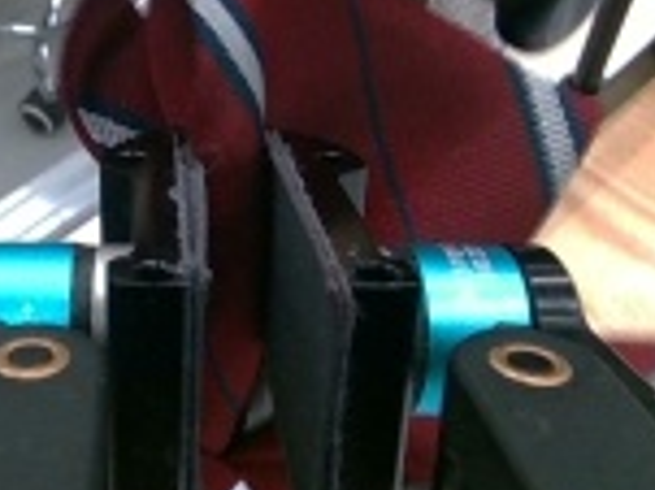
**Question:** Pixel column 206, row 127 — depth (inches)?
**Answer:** I'd estimate 3.9 in.

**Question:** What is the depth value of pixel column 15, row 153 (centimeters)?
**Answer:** It's about 119.9 cm away.

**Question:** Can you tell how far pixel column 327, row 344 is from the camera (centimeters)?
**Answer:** It's 8.1 cm away.

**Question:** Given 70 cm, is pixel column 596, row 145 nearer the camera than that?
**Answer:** Yes.

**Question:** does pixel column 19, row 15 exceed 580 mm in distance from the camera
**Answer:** Yes.

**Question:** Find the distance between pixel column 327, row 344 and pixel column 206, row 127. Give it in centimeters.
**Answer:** Around 3.0 cm, point to point.

